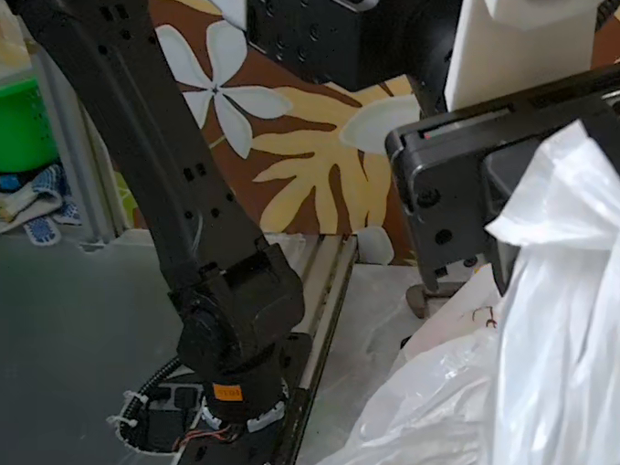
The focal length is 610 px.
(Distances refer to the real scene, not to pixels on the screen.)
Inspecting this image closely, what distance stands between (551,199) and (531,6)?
5.7 centimetres

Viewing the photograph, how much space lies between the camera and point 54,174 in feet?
3.043

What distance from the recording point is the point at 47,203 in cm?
91.5

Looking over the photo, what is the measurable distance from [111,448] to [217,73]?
39.2 centimetres

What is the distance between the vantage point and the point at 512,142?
192mm

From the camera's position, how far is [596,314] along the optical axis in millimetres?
100

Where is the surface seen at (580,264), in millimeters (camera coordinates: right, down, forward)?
(51, 5, 109)

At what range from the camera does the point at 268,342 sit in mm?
504

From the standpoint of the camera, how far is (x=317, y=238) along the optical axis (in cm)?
83.6

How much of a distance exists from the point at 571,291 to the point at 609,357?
0.015 metres

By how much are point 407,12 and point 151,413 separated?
1.379 ft

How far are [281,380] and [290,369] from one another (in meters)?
0.040

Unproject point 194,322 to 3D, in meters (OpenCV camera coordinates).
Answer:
(-0.077, 0.063, 0.492)

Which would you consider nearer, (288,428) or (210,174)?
(210,174)

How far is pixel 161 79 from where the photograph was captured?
0.467 meters

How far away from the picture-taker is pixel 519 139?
0.630 ft

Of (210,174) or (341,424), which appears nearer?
(210,174)

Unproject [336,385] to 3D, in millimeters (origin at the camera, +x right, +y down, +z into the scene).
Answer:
(28, 137, 599)

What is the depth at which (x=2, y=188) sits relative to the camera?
0.971 metres

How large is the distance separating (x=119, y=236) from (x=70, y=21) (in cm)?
45.3
